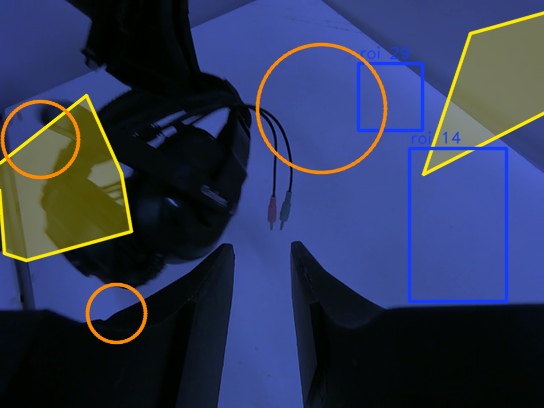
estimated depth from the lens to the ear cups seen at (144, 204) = 19.1 centimetres
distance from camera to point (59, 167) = 22.3 centimetres
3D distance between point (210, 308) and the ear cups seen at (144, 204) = 11.6 centimetres
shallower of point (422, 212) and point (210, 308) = Point (210, 308)
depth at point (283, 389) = 36.3 centimetres
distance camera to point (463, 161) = 48.3 centimetres
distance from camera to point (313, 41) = 66.0 centimetres
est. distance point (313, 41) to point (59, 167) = 57.4 centimetres
